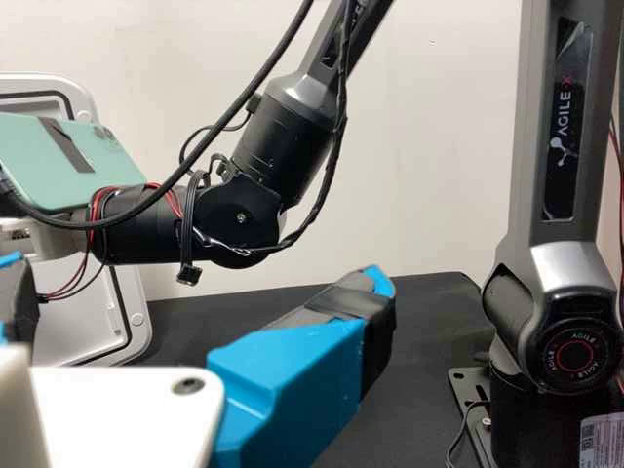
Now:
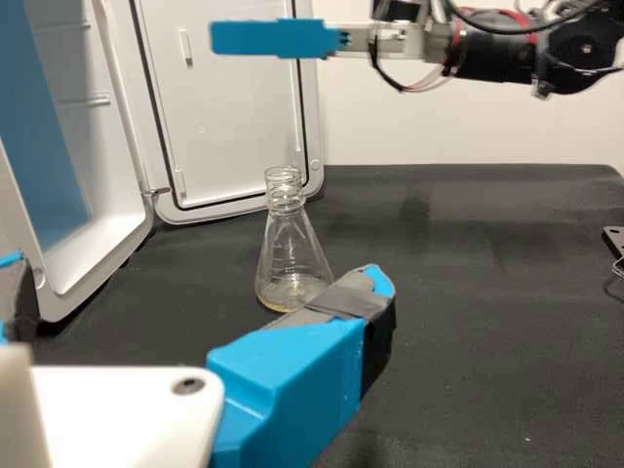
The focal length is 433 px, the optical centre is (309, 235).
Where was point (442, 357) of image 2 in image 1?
out of view
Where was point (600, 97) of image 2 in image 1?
[435, 208]
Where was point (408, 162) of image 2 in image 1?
[265, 286]
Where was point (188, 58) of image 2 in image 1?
out of view
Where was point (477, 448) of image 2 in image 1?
out of view
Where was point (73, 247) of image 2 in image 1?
out of view
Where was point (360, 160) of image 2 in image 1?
[213, 289]
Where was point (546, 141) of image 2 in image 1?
[396, 253]
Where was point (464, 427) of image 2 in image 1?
out of view
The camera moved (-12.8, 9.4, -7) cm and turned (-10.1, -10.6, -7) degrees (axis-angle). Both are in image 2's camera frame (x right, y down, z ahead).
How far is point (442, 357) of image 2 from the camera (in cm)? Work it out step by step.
Same point in image 1: out of view, so can't triangulate
Depth by eye ~ 34.5 cm
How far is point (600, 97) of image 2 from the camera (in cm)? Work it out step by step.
Same point in image 1: (435, 208)
Lens distortion: too large to triangulate
Depth by eye ~ 74.1 cm
